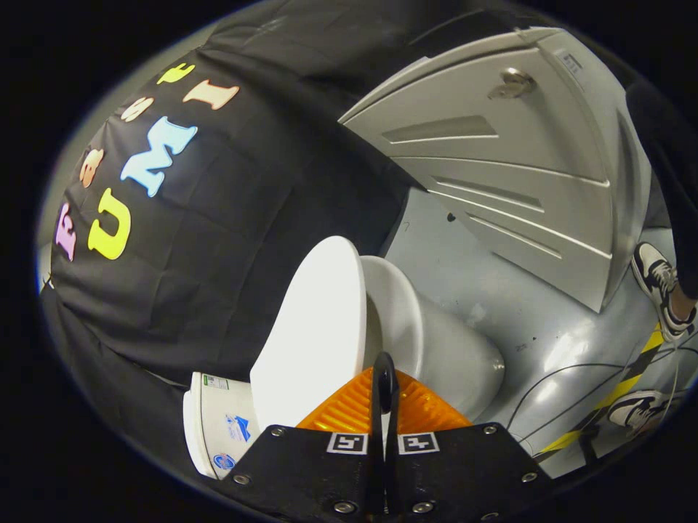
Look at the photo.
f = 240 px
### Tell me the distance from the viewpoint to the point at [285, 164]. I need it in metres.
~0.904 metres

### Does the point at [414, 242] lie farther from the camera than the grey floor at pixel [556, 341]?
yes

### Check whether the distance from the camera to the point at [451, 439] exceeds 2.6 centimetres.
yes

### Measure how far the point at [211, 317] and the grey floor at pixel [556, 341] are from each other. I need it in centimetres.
~121.7 centimetres

